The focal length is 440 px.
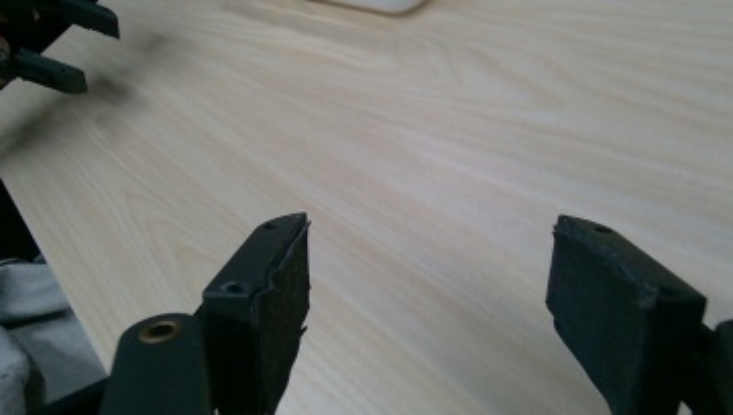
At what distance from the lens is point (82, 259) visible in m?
0.299

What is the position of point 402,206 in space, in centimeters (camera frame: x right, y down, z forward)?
(1.7, 0.0, 21.2)

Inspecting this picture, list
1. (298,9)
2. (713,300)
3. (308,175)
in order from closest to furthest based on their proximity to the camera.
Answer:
(713,300) → (308,175) → (298,9)

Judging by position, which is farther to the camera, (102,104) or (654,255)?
(102,104)

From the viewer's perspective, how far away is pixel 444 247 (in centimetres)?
19.1

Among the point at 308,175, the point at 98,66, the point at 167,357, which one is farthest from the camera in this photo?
the point at 98,66

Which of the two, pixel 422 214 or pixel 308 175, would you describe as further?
pixel 308 175

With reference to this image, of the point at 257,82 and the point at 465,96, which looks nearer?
the point at 465,96

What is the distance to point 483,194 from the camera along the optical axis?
0.643 feet

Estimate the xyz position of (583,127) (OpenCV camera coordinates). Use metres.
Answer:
(0.096, -0.035, 0.191)

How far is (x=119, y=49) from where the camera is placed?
17.76 inches

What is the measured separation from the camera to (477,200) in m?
0.196

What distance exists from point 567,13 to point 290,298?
0.728 ft

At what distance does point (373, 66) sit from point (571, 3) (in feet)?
0.374

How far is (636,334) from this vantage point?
2.66 inches

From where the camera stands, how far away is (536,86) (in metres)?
0.212

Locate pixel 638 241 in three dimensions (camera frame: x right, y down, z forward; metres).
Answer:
(0.101, 0.012, 0.158)

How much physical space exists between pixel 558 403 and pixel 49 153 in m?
0.443

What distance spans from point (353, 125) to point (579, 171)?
12.4 centimetres

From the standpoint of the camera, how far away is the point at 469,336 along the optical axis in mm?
168

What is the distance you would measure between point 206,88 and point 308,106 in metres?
0.110

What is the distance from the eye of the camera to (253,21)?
0.364m

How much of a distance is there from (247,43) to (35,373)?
26.7 centimetres
